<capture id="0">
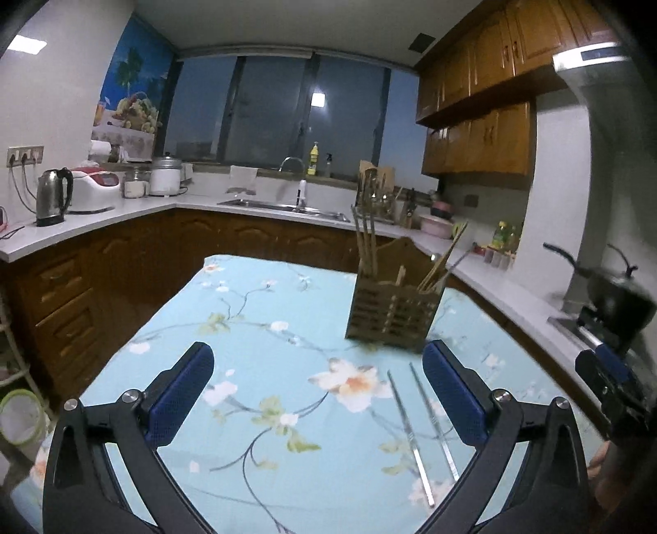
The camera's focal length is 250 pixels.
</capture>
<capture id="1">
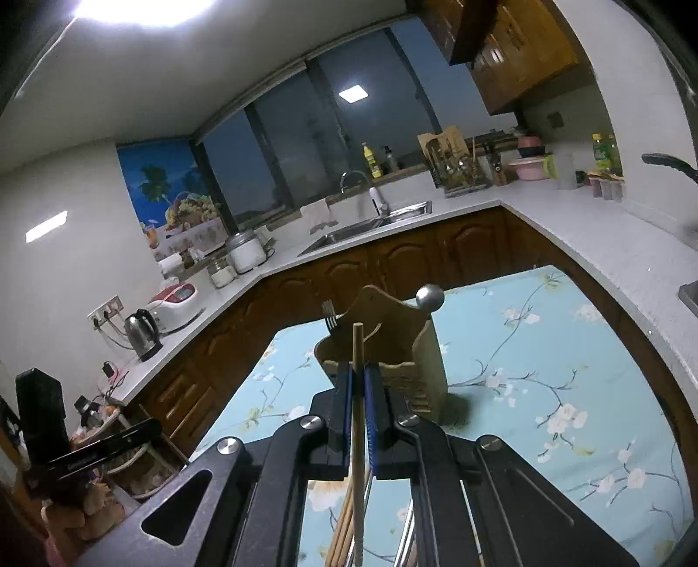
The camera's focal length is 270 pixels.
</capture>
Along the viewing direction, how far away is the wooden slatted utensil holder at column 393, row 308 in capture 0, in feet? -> approximately 1.3 ft
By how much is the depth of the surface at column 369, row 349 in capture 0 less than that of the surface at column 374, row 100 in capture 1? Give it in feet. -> 3.8 ft
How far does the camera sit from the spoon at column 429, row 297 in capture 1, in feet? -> approximately 1.0 ft
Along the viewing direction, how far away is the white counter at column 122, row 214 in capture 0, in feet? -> approximately 2.9 ft
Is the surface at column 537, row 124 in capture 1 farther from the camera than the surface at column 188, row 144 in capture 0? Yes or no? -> no
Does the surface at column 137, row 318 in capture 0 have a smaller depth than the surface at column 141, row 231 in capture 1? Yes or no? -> yes
